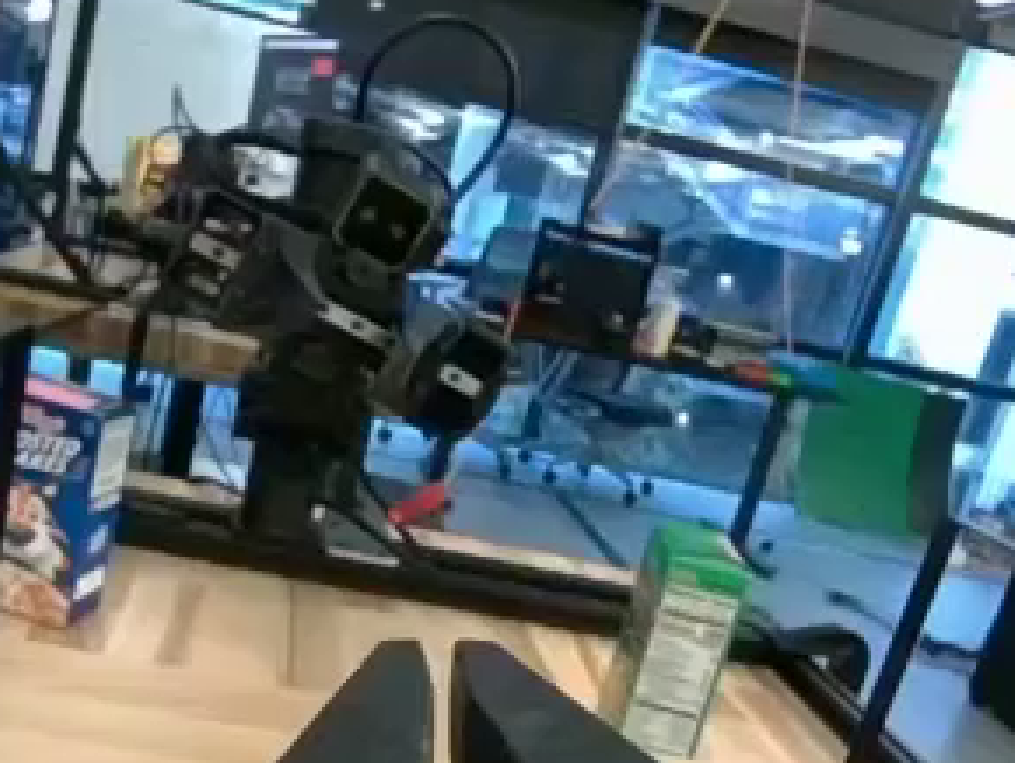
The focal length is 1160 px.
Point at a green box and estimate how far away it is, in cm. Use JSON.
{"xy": [691, 582], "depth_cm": 56.6}
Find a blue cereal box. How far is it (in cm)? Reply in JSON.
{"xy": [75, 425], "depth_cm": 56.7}
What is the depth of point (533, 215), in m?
4.623
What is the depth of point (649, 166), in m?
4.580
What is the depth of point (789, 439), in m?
4.762
